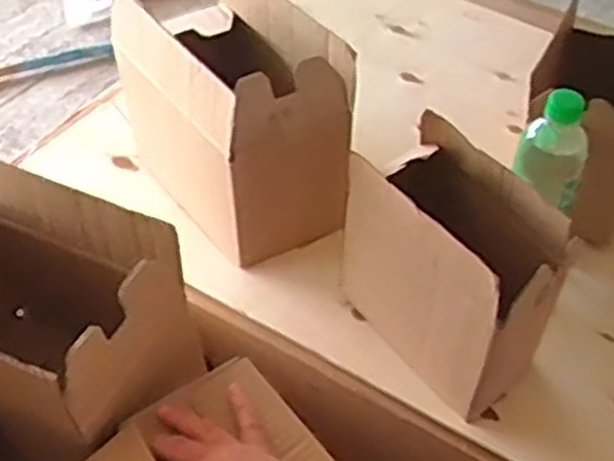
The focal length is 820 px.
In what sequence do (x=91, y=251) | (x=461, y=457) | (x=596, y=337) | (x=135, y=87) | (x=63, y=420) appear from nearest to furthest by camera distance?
(x=63, y=420) < (x=91, y=251) < (x=461, y=457) < (x=596, y=337) < (x=135, y=87)

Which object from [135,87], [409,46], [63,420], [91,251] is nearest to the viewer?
[63,420]

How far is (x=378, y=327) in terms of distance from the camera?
806 mm

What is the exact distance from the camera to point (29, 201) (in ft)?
2.116

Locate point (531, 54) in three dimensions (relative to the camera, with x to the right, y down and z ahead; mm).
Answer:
(323, -254, 1182)

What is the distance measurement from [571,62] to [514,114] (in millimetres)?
110

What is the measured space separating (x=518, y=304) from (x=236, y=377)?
0.233 meters

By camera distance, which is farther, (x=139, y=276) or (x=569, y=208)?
(x=569, y=208)

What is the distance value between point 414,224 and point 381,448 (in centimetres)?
22.3

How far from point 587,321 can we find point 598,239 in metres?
0.114

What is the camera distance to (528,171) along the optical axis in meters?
0.800

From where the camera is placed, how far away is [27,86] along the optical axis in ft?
8.498

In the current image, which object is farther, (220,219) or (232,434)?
(220,219)

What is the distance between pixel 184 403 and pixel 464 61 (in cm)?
77.1

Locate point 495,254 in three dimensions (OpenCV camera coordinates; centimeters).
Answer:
(18.8, 2.4, 81.4)

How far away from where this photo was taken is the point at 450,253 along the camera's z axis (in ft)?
2.160

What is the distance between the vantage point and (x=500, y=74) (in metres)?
1.167

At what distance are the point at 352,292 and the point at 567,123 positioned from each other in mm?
264

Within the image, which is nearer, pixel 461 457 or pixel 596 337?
pixel 461 457

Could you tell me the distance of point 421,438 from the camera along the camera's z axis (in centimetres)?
74.4

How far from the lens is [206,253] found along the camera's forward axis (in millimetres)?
889

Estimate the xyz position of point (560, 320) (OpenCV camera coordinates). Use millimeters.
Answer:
(259, 92, 832)

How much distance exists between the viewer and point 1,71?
8.554 ft
